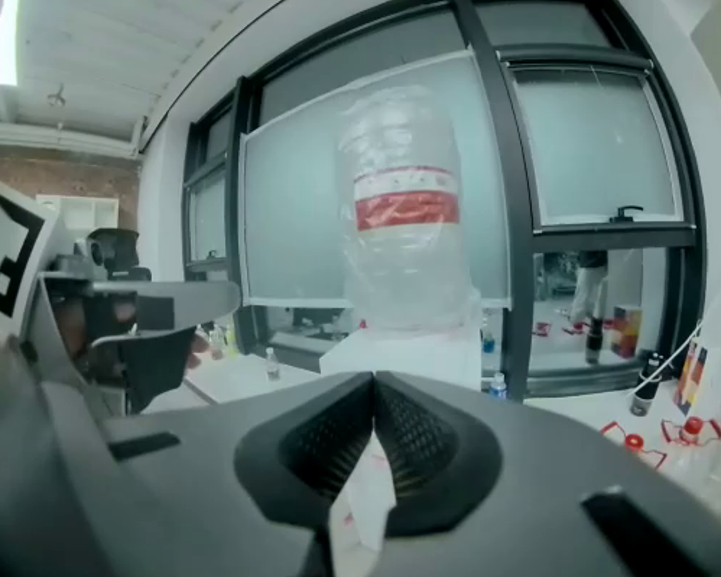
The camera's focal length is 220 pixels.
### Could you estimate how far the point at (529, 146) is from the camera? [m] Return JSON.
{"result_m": 0.579}

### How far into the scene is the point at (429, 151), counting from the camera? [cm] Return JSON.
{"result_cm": 31.5}

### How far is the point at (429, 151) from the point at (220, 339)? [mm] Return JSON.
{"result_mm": 1754}

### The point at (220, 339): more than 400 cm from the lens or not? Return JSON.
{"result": false}

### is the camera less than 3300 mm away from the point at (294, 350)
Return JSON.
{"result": true}

